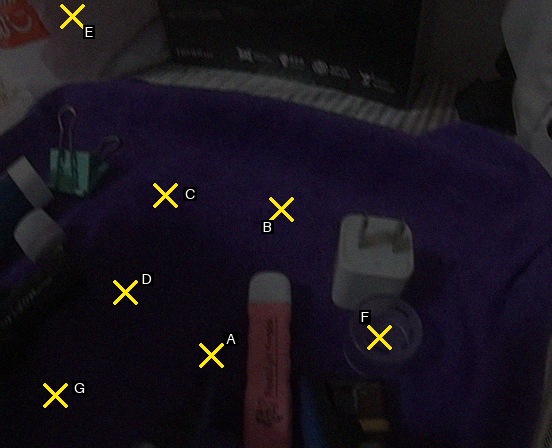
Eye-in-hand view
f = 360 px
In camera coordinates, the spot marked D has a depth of 0.151 metres.
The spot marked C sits 0.188 metres from the camera.
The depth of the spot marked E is 0.228 metres.
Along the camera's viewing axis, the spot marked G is 0.121 metres out.
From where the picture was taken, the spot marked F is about 0.114 metres away.
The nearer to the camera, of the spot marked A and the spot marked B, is the spot marked A.
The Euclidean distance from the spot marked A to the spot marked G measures 0.074 metres.
